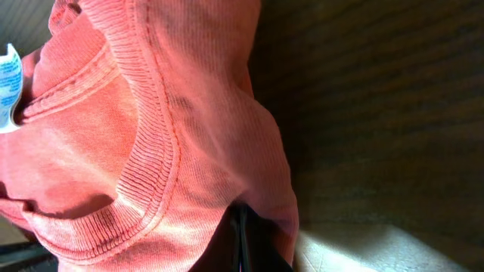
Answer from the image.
Measured from the fingertips in the gripper frame, the ribbed collar at (151,151) lies 0.038 m to the left, 0.020 m up and 0.022 m forward.
From the end effector fingertips to the T-shirt at (196,113) it is 0.046 m.
